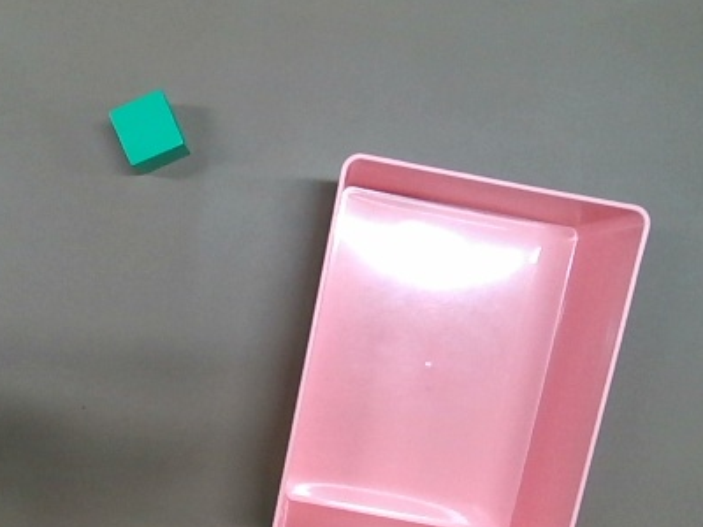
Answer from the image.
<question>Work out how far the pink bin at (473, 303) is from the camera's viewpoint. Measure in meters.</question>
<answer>0.625 meters</answer>
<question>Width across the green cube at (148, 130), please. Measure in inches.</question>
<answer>2.0 inches</answer>
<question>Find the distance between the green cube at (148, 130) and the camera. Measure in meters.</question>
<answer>0.564 meters</answer>
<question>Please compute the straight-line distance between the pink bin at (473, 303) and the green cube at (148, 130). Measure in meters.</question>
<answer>0.326 meters</answer>
